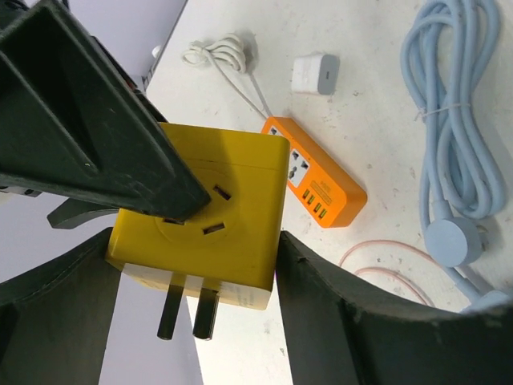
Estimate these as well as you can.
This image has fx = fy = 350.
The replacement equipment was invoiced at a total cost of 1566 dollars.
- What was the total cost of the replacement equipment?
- 1566 dollars.
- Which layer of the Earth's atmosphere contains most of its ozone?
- The stratosphere contains most of the ozone in the Earth's atmosphere.
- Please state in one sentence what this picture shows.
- A black gripper holds a yellow plug adapter above a pale surface on which cables and other electrical items are lying.
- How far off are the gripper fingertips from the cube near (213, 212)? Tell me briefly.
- 31 mm, roughly.
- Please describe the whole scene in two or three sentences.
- In the foreground, dark gripper fingers grasp a yellow block-shaped plug adapter with slots and two dark prongs. Behind it, on a pale surface, are an orange and white block with sockets, a small white block and a coiled white cord. A bundled light blue cable with a round plug lies on the right.
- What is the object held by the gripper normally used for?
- Connecting plugs to an electrical outlet.
